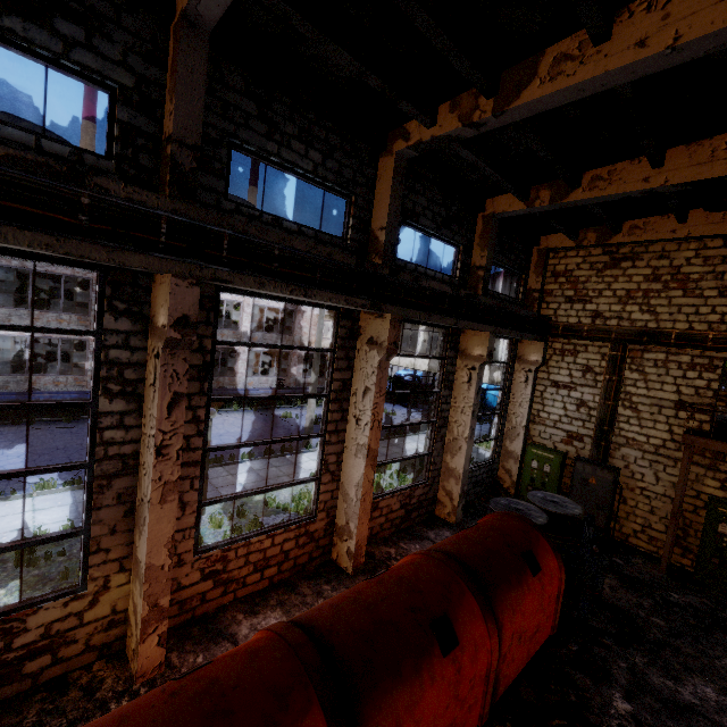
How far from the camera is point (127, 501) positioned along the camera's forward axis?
6.02 meters

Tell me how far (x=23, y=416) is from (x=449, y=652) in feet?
74.1

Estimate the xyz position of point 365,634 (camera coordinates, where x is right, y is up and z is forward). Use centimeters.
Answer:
(2, -351, 470)

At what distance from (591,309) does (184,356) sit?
1370 centimetres

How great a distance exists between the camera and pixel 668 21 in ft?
15.5

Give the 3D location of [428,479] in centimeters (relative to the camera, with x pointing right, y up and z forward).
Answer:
(215, -383, 1197)

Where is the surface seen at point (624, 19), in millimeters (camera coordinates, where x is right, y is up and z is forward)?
(3639, 4797, 5074)

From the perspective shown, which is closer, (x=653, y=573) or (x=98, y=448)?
(x=98, y=448)

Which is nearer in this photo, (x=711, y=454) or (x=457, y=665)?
(x=457, y=665)

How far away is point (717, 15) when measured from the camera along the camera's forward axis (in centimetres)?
438

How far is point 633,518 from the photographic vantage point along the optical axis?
40.2 feet

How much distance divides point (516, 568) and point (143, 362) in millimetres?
7602

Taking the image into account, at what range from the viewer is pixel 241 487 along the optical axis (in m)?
13.8

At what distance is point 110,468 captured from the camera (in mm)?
5789

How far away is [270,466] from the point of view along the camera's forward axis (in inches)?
638

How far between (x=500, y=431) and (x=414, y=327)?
1048 centimetres

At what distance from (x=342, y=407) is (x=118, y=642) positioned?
5878 millimetres

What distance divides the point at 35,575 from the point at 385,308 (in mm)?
10054

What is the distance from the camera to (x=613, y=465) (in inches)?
500

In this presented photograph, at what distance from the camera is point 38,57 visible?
4.65 metres

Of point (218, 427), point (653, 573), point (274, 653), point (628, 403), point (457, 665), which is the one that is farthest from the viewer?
point (218, 427)

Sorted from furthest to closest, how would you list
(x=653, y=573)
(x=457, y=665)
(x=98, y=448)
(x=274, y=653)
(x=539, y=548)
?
(x=653, y=573)
(x=539, y=548)
(x=98, y=448)
(x=457, y=665)
(x=274, y=653)
